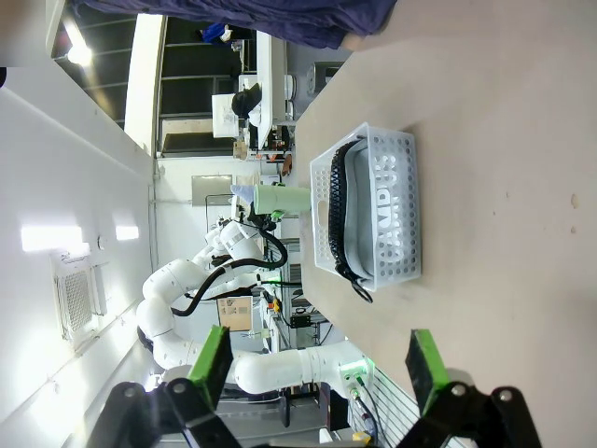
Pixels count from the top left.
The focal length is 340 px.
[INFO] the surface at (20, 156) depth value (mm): 2155
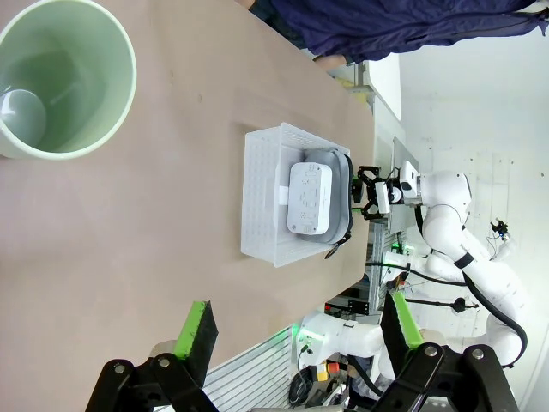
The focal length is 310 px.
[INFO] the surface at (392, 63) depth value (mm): 1420
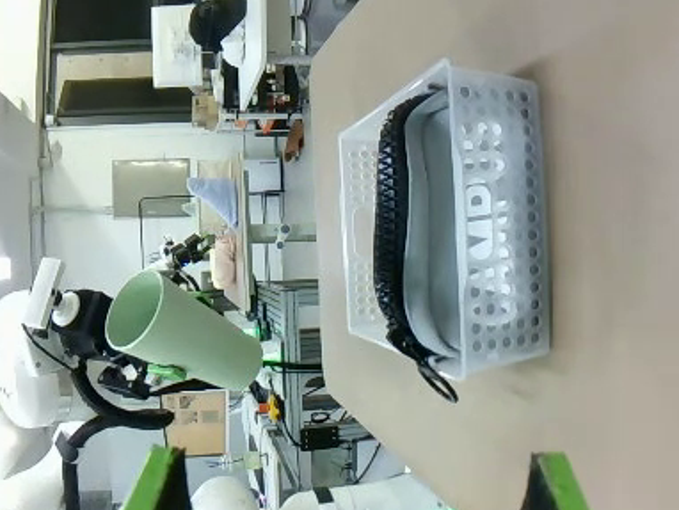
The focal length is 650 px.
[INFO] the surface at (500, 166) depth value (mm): 441
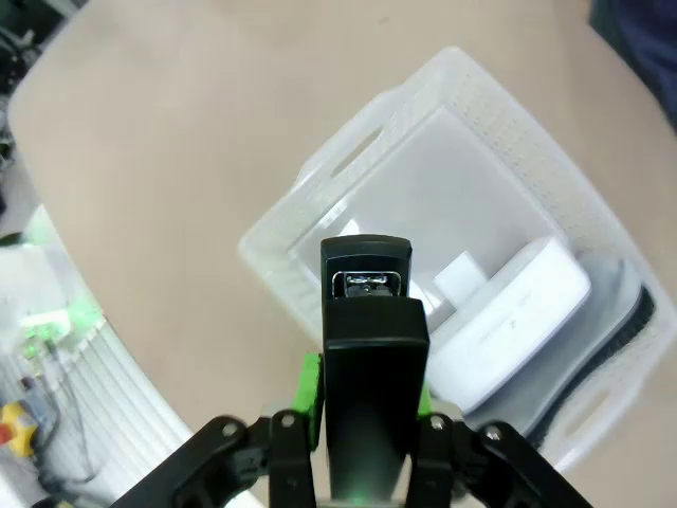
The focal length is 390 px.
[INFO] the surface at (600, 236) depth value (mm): 263
